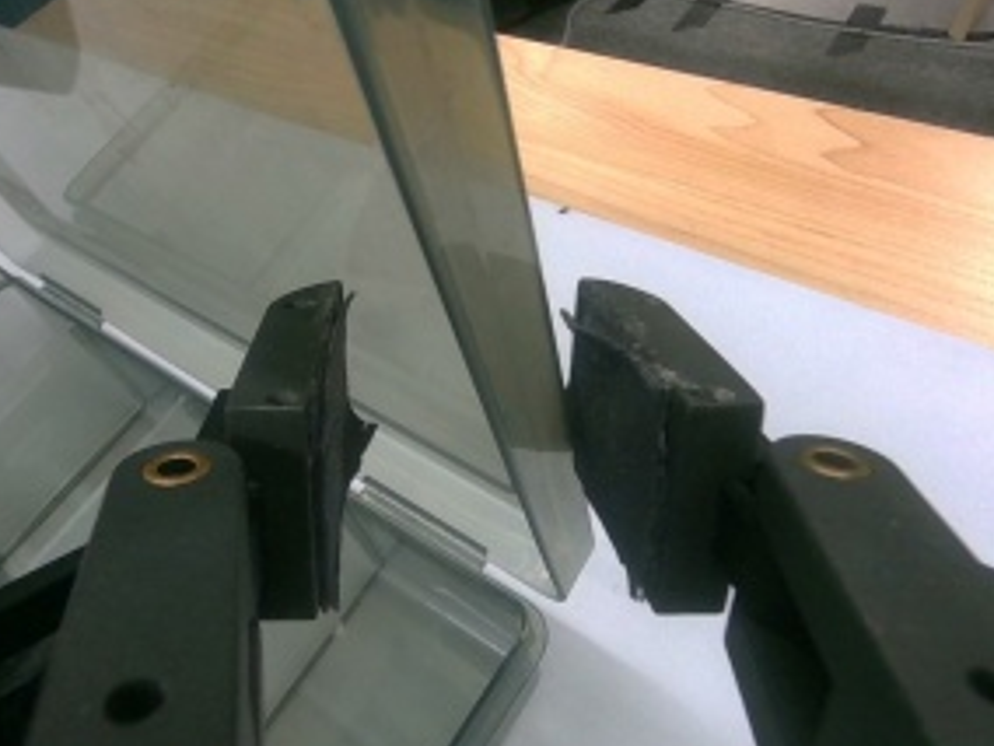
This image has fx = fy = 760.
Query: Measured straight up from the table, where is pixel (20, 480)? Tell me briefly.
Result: Measured up from the table, pixel (20, 480) is at 1.5 centimetres.
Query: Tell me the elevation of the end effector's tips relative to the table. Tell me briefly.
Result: The tool tip's height over the table is 8.5 centimetres.
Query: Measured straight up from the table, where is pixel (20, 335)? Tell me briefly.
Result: Relative to the table, the height of pixel (20, 335) is 2.2 centimetres.
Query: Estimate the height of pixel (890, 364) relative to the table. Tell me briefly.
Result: Relative to the table, the height of pixel (890, 364) is 0.0 centimetres.
